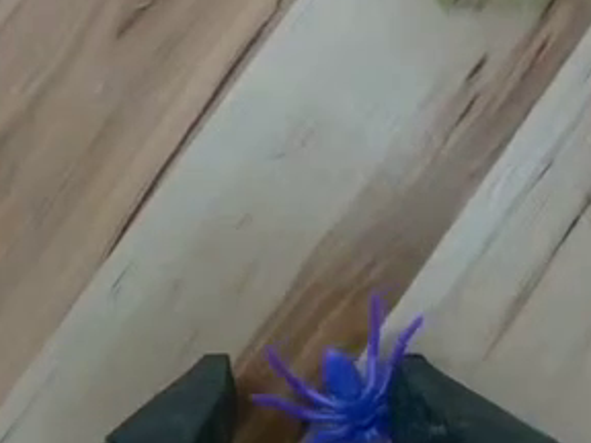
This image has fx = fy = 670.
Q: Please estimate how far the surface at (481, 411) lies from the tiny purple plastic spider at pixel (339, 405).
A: 1.1 in.
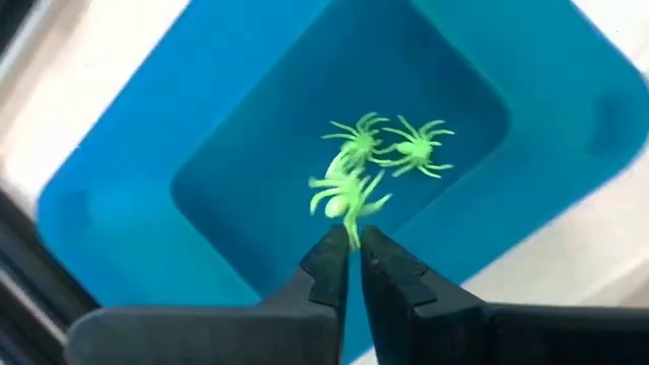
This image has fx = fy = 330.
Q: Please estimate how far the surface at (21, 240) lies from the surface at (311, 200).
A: 7.4 in.
